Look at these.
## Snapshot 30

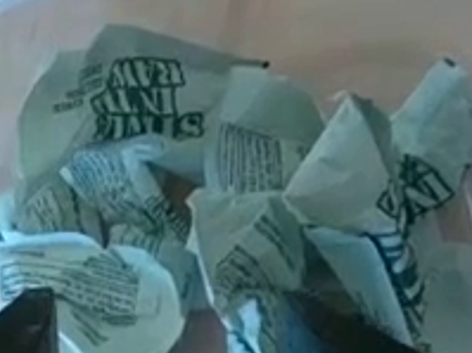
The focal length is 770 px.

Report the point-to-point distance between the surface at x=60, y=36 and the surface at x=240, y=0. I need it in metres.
about 0.045m
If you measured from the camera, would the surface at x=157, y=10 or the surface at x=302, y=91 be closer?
the surface at x=302, y=91
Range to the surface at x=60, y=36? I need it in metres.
about 0.181m
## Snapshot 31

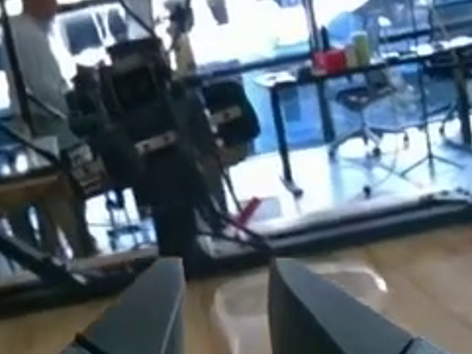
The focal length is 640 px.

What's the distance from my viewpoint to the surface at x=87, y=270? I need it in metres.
about 0.785m
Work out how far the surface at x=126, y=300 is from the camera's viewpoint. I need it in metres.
about 0.086m
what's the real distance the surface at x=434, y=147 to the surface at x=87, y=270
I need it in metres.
about 4.121m
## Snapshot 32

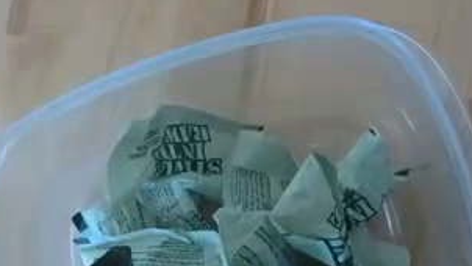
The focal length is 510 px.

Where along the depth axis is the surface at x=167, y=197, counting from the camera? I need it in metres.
about 0.144m
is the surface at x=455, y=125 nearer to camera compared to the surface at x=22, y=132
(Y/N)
Y
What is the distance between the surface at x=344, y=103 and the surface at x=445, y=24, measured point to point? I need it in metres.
about 0.036m
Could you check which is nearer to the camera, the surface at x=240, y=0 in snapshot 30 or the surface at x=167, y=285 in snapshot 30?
the surface at x=167, y=285 in snapshot 30
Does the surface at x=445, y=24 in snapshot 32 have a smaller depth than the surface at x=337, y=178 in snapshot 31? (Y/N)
Y
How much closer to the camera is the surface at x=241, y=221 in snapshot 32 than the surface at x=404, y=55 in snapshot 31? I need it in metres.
4.443m
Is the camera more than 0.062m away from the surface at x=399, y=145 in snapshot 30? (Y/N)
Y
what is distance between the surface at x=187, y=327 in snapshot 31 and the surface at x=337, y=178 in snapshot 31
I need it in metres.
about 3.624m
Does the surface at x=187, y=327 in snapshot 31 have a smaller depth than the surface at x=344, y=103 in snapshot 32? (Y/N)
N
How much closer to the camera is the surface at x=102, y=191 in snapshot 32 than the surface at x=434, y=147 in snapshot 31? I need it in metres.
4.402m
